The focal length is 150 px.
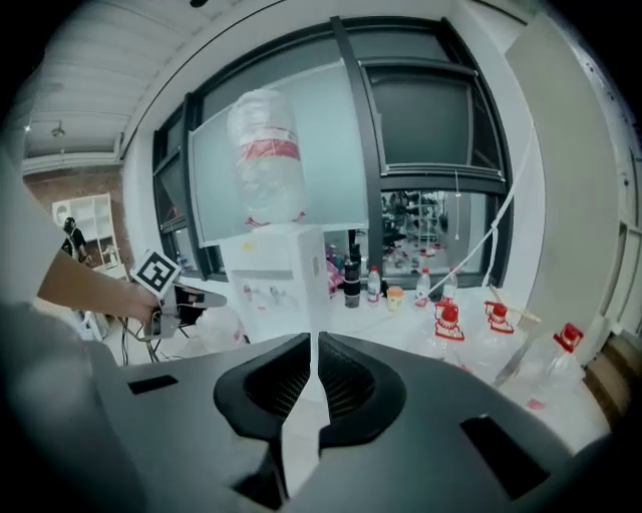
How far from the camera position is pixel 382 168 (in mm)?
750

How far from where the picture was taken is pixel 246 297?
1.735 feet

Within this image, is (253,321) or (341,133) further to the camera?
(341,133)

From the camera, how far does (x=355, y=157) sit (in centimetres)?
85.3

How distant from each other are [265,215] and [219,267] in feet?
5.017

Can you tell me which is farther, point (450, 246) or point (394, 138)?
point (450, 246)

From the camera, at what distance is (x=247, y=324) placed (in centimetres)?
55.6

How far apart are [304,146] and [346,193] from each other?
0.441m

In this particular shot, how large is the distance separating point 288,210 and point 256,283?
0.267 metres

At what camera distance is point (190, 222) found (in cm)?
129.8

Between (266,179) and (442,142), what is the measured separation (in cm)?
109.6

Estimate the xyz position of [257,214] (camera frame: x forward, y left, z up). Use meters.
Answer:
(0.460, 0.199, 0.137)

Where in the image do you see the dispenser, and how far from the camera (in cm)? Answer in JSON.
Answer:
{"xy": [277, 292], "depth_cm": 48.7}

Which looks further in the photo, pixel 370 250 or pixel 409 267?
pixel 409 267

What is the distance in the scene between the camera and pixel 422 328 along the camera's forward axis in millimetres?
603

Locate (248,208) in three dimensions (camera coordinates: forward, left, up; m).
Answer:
(0.457, 0.231, 0.158)

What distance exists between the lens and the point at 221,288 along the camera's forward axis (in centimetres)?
130.2

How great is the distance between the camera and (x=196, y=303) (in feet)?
0.779
